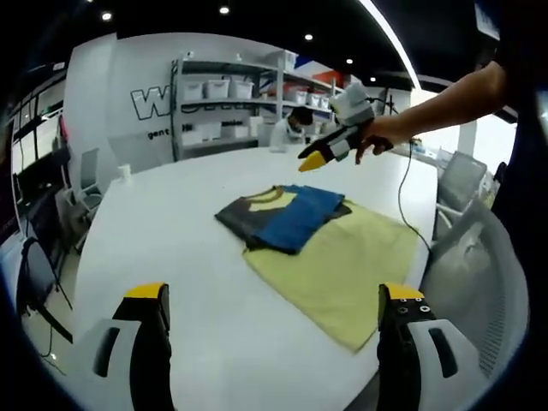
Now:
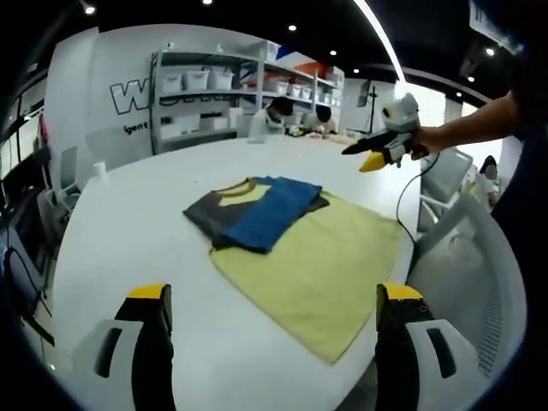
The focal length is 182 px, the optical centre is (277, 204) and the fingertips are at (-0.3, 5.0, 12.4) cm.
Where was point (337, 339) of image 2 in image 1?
[360, 330]
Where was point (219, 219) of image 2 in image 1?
[251, 223]
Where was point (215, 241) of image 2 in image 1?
[248, 242]
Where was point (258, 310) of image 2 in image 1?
[288, 304]
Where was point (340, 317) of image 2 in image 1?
[362, 311]
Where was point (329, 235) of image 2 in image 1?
[351, 240]
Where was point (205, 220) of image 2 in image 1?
[237, 223]
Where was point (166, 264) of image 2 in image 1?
[198, 263]
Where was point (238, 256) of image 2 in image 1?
[269, 256]
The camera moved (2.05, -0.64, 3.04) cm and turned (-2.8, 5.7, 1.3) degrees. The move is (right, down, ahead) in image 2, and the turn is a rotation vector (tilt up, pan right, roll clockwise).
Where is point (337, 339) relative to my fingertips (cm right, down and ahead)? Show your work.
In image 1: (360, 330)
Lens distortion: noticeable, but triangulation still works here
Corrected for the turn = (360, 330) rotated by (2.8, -5.7, -1.3) degrees = (339, 311)
Disparity in y = 311 - 339 = -28 px
Pixels from centre = 311 - 204 = 107 px
Depth = (focal length * move down - pixels from centre * move ahead) / disparity = (182 * (-0.64) - 107 * 3.04) / (-28) = (-116.48 - 325.28) / (-28) = -441.76 / (-28) = 15.8 cm
Right of the camera ≈ 6.9 cm
Down from the camera ≈ 15.5 cm
Offset = (right, down, depth) - fingertips = (6.9, 15.5, 15.8) - (-0.3, 5.0, 12.4) = (7.2, 10.5, 3.4) cm
Between the fingers? no
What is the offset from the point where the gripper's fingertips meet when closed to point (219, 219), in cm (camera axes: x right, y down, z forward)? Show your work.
In image 1: (251, 223)
Lens distortion: too large to triangulate
Estimated depth ≈ 35.2 cm
Right of the camera ≈ -11.6 cm
Down from the camera ≈ 3.0 cm
Offset = (right, down, depth) - fingertips = (-11.6, 3.0, 35.2) - (-0.3, 5.0, 12.4) = (-11.3, -2.0, 22.8) cm
Between the fingers? no
